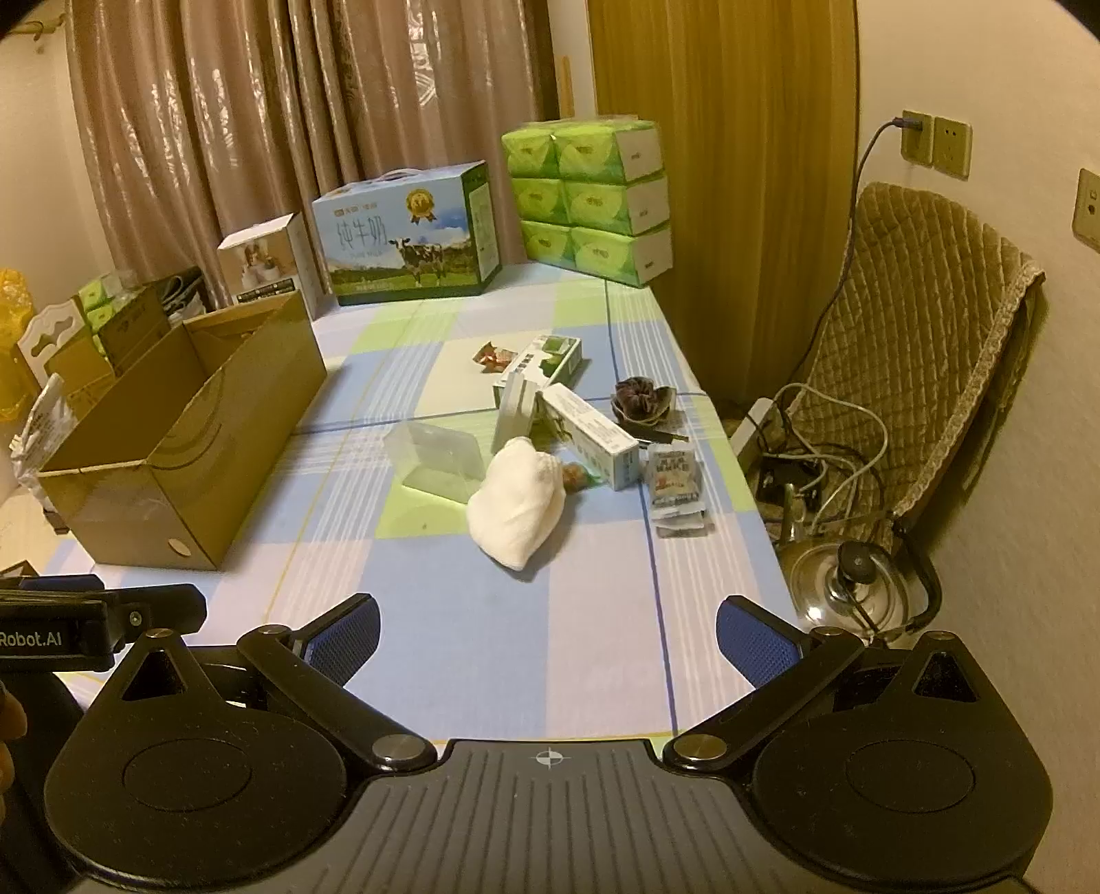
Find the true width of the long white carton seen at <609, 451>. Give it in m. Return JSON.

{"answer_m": 0.041}

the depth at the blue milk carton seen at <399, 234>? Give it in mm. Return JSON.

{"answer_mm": 710}

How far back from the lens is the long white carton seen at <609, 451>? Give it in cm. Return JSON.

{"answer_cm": 40.9}

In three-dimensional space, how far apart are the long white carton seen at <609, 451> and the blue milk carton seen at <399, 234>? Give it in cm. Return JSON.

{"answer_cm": 54.1}

